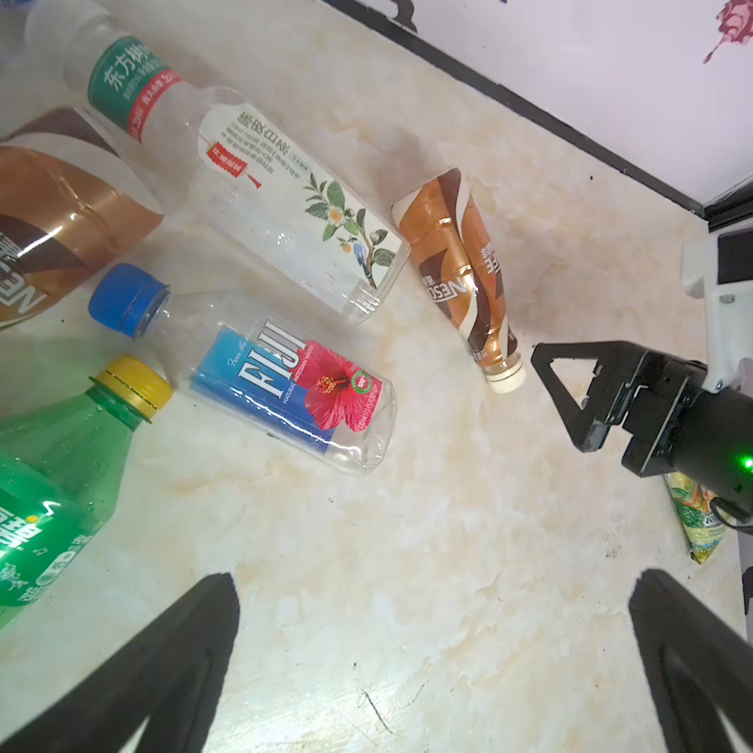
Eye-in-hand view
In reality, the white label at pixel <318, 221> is 6.0 cm wide.
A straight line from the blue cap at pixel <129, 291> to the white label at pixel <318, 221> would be 9.7 cm long.
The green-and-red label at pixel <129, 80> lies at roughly 20.5 cm from the camera.
